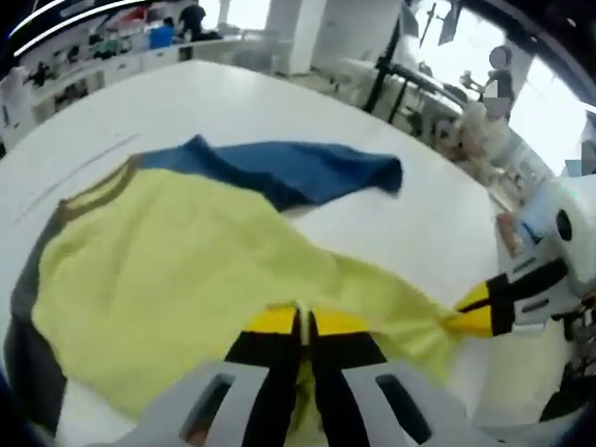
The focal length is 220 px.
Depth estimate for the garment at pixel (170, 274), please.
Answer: About 147 mm from the camera.
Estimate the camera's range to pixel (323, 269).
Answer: That's 172 mm.
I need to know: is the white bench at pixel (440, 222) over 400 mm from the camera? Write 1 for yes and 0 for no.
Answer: 0
